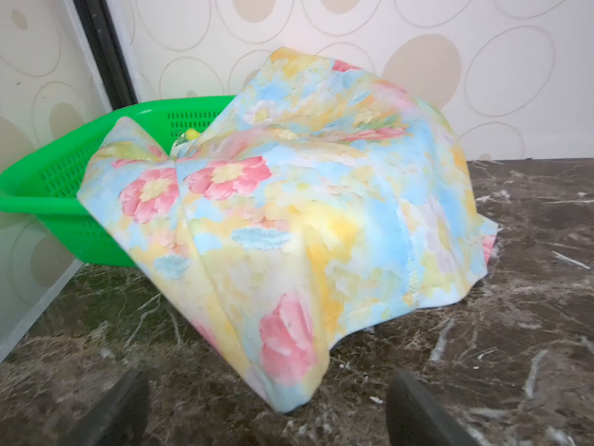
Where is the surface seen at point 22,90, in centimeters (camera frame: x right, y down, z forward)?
(-29.8, -13.4, 28.8)

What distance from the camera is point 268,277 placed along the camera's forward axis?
0.150 meters

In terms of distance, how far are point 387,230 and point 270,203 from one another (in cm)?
7.5

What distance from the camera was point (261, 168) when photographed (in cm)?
17.0

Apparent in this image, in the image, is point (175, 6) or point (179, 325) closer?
point (179, 325)

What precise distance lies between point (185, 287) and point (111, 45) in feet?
1.312

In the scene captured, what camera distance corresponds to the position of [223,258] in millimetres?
149

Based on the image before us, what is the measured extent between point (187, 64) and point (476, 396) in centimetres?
47.5

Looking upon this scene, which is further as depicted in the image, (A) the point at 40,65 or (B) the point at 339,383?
(A) the point at 40,65

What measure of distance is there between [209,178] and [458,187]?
0.187m

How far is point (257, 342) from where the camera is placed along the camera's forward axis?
153 millimetres

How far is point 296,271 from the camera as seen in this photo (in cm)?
15.3

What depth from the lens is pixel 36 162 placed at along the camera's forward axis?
27.6 cm

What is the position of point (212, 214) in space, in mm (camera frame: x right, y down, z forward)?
(-46, -4, 156)

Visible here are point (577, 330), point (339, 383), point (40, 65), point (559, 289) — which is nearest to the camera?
point (339, 383)

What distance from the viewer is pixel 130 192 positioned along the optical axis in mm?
170

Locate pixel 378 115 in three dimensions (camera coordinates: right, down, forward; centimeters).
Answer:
(7.2, -9.1, 27.5)

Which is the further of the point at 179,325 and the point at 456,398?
the point at 179,325

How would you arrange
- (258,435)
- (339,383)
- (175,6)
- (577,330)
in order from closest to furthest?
1. (258,435)
2. (339,383)
3. (577,330)
4. (175,6)

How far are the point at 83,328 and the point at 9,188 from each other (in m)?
0.136

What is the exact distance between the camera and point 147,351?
222mm

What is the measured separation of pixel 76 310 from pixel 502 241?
40.9 cm

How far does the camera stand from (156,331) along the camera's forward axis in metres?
0.236
